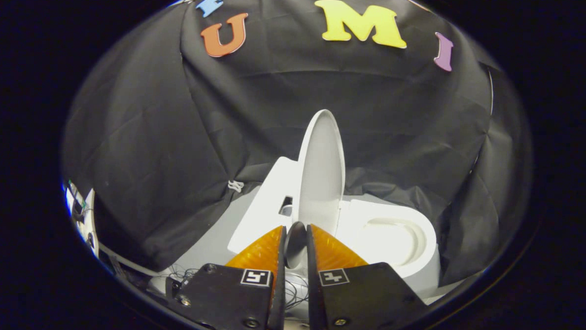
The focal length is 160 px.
In this photo, of the grey floor panel at (210,241) and the bowl at (393,237), the more distant one is the grey floor panel.
Comparing pixel (392,195) and pixel (358,59), the more distant object is pixel (392,195).
The depth of pixel (176,121) is 79.0 cm.
